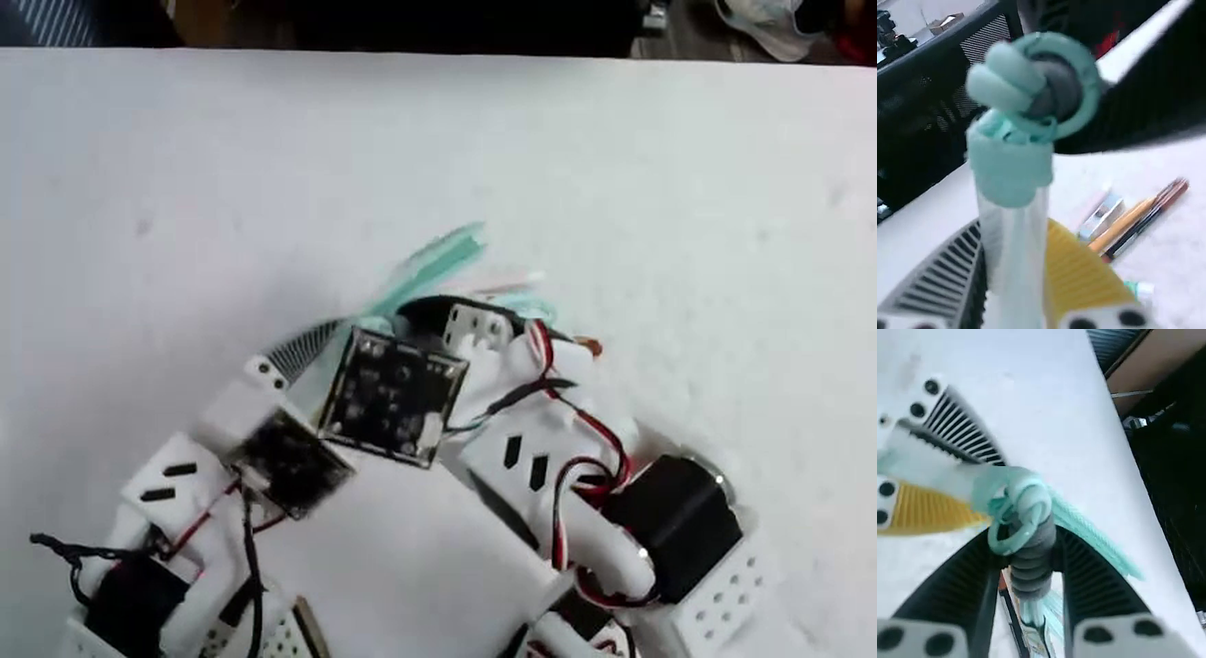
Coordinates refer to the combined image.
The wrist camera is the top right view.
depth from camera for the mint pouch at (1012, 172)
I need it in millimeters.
Roughly 82 mm.
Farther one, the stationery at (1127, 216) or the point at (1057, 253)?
The stationery at (1127, 216) is more distant.
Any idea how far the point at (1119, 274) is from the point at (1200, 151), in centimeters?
About 18.6 cm apart.
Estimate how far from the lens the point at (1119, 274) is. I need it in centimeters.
29.5 cm from the camera.
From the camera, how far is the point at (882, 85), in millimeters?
471 mm from the camera.
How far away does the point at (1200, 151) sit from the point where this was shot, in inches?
It's roughly 15.0 in from the lens.
